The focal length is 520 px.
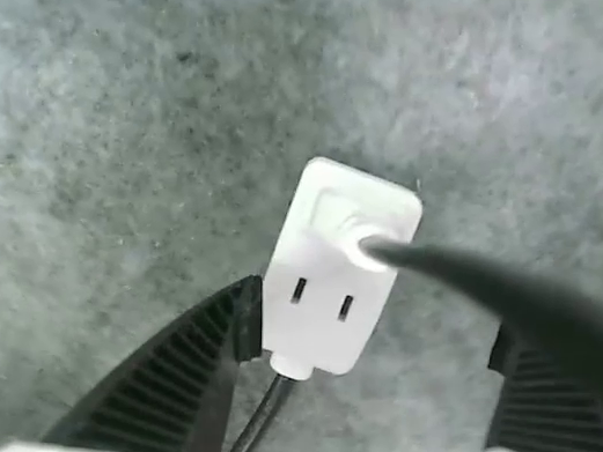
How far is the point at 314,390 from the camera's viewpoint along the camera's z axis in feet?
0.490

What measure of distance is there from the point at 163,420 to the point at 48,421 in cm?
9.0

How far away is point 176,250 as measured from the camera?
144 millimetres

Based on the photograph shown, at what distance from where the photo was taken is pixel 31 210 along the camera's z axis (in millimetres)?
144

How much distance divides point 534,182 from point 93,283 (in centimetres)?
12.2

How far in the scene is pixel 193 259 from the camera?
0.145m

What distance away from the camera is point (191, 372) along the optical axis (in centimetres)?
9.7

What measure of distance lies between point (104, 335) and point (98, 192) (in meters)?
0.041

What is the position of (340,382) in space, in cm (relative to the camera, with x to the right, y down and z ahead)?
(1.1, 4.4, 14.8)

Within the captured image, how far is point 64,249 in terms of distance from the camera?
0.478ft

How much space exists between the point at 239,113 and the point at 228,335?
0.060 meters

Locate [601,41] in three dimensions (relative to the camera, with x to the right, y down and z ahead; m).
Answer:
(0.074, -0.046, 0.128)

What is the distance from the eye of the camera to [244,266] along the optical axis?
144 mm

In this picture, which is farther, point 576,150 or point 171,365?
point 576,150

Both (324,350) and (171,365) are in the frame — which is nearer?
(171,365)

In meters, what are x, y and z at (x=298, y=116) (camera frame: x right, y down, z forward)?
(-0.001, -0.029, 0.136)

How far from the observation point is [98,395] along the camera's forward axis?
87 mm

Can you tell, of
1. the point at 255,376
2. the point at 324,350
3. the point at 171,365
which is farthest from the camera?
the point at 255,376

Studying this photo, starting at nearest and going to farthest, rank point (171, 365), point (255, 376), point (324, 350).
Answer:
point (171, 365) → point (324, 350) → point (255, 376)

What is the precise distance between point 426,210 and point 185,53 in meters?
0.076

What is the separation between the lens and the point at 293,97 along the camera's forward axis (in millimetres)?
135

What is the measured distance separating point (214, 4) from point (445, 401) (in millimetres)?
124
